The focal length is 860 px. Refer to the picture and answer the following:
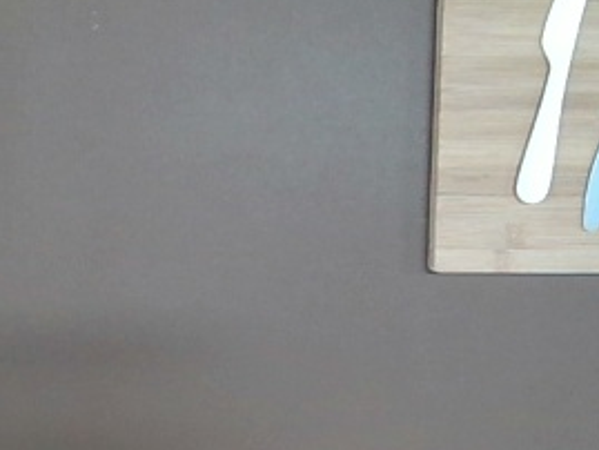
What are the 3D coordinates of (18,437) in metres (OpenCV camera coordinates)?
(-0.209, 0.157, 0.610)

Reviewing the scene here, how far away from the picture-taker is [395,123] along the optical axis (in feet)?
2.082

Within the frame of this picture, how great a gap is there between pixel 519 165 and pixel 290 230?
0.540 feet

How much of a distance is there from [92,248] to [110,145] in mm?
74

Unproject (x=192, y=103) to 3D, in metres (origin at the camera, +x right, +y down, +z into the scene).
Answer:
(-0.076, -0.084, 0.619)

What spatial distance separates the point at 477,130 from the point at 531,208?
67mm

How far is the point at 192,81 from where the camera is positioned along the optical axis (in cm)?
61.9

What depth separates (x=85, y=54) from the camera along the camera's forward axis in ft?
2.002

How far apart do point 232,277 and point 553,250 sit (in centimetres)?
22.8

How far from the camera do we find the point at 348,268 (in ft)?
2.079

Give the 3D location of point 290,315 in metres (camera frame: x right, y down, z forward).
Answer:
(-0.007, 0.066, 0.630)

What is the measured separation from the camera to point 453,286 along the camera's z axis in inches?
25.28

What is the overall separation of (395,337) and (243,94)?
0.674 ft

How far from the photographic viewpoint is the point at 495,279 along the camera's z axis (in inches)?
25.41

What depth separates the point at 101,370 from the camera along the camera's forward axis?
2.020 ft

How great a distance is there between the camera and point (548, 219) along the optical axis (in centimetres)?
63.5

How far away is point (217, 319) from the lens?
2.048ft

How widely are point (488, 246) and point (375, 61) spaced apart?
0.152 metres
